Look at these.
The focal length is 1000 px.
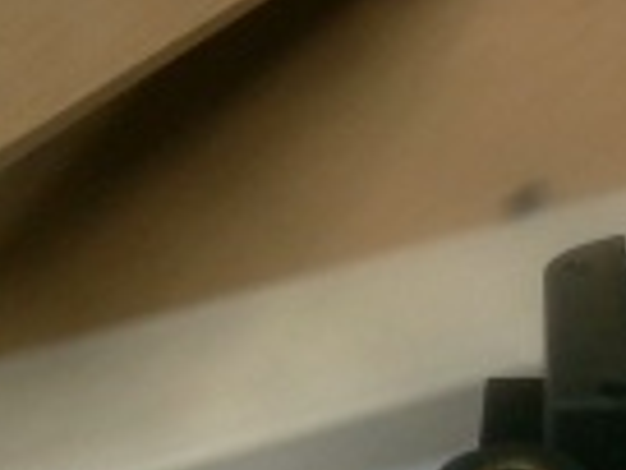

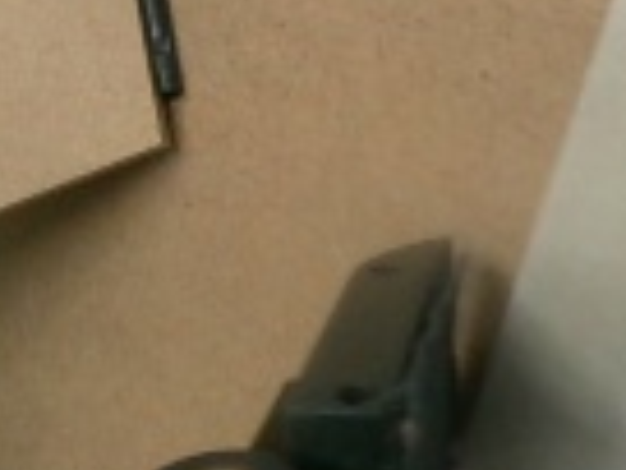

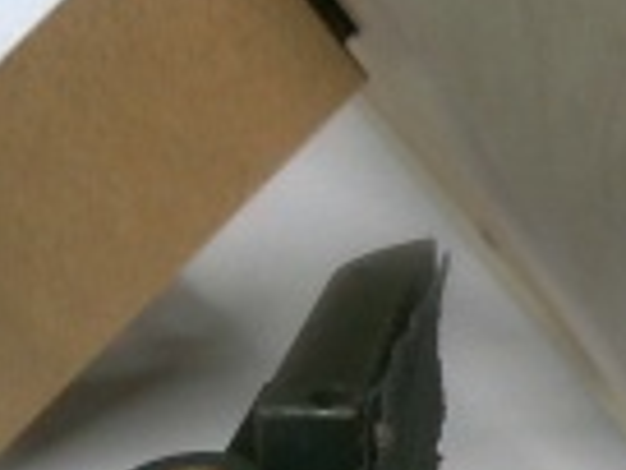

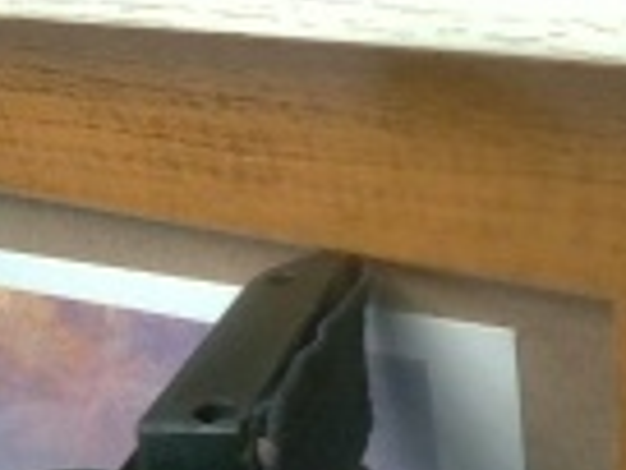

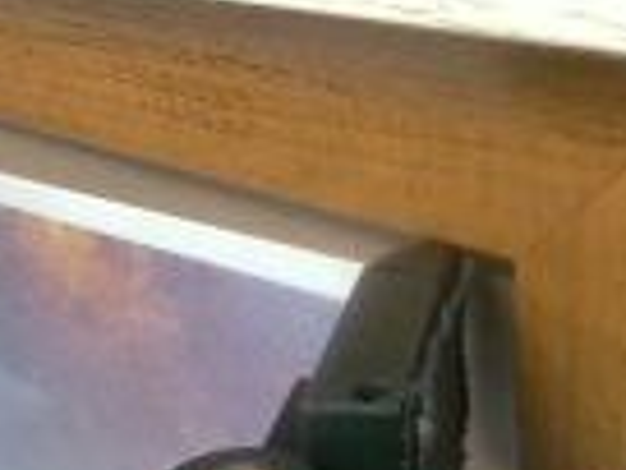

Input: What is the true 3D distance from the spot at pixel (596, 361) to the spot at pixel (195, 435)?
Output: 8.9 cm
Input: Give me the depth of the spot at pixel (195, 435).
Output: 16.0 cm
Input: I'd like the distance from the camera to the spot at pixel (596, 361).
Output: 8.4 cm
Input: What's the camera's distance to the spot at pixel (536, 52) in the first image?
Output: 19.9 cm
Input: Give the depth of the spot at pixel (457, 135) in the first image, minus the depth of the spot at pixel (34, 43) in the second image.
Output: 3.3 cm
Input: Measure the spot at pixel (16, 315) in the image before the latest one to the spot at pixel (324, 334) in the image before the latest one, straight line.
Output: 7.5 cm
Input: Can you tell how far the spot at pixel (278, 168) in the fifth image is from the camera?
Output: 10.7 cm
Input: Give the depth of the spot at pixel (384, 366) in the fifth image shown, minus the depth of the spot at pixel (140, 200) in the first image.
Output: -12.8 cm
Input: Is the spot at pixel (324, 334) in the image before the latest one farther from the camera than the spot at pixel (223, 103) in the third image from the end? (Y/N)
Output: N
